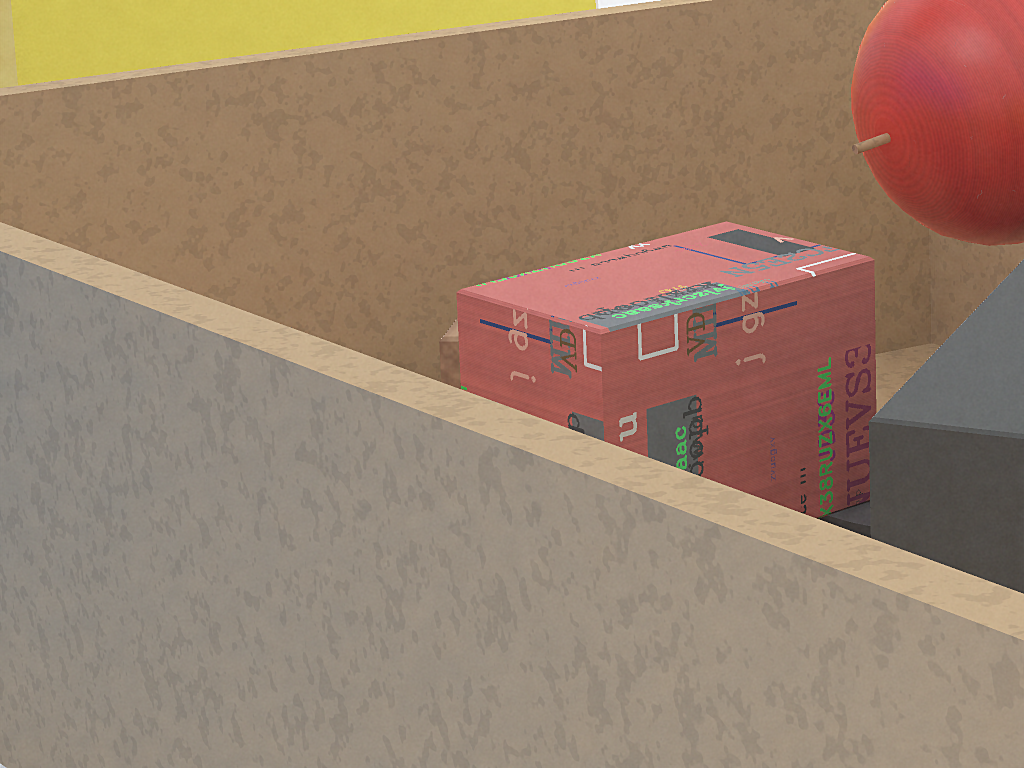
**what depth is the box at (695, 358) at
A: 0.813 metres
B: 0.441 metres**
A

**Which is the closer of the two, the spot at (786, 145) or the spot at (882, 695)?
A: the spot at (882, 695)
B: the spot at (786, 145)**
A

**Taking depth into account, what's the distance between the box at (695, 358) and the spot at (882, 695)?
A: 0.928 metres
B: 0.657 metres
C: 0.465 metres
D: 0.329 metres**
D

